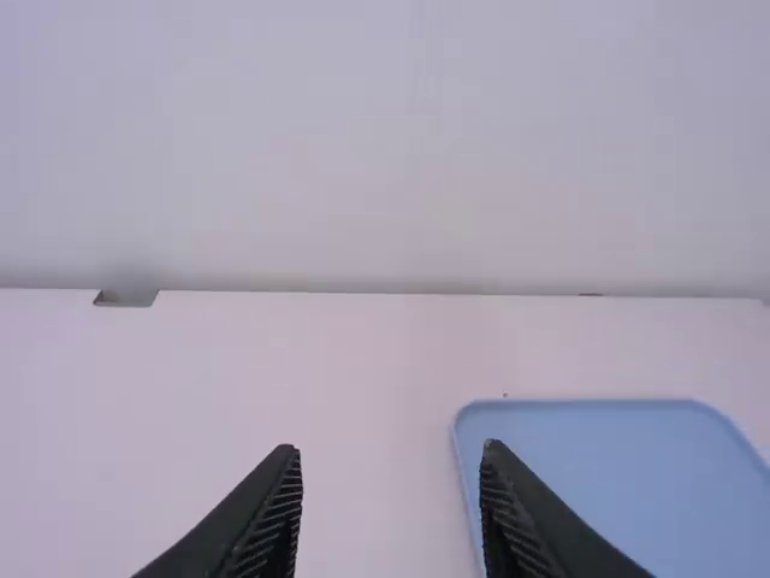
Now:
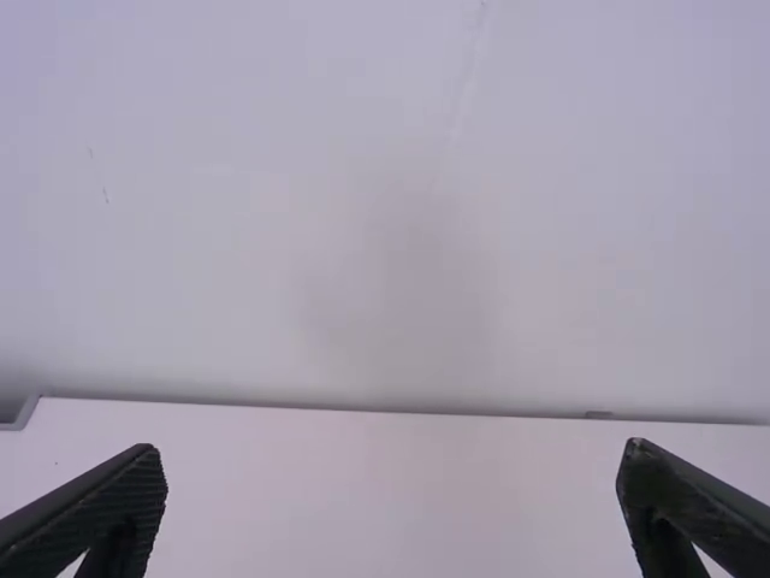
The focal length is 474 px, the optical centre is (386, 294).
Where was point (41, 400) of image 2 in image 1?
[159, 292]
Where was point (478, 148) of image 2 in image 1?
[445, 52]
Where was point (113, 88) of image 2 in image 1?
[218, 35]
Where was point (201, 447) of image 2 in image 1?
[274, 313]
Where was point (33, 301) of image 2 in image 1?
[158, 208]
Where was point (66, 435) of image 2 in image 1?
[180, 308]
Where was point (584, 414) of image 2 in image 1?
[577, 296]
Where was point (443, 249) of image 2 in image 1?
[434, 137]
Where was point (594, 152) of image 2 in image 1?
[525, 46]
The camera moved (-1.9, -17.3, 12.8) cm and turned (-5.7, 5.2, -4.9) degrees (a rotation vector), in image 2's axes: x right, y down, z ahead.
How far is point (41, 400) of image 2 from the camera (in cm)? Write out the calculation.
Same point in image 1: (159, 292)
Lens distortion: small
With the camera's turn undone = (159, 292) rotated by (5.7, -5.2, 4.9) degrees = (105, 221)
Disparity in y = 221 − 400 = -179 px
Pixels from centre = 221 − 294 = -73 px
Depth = (focal length × move down − pixels from centre × move ahead) / disparity = (474 × (-17.3) − (-73) × 12.8) / (-179) = (-8200.2 − (-934.4)) / (-179) = -7265.8 / (-179) = 40.6 cm
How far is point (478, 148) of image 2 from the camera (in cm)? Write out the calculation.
Same point in image 1: (445, 52)
Lens distortion: small
With the camera's turn undone = (445, 52) rotated by (5.7, -5.2, 4.9) degrees = (427, -4)
Disparity in y = -4 − 148 = -152 px
Pixels from centre = -4 − 294 = -298 px
Depth = (focal length × move down − pixels from centre × move ahead) / disparity = (474 × (-17.3) − (-298) × 12.8) / (-152) = (-8200.2 − (-3814.4)) / (-152) = -4385.8 / (-152) = 28.9 cm
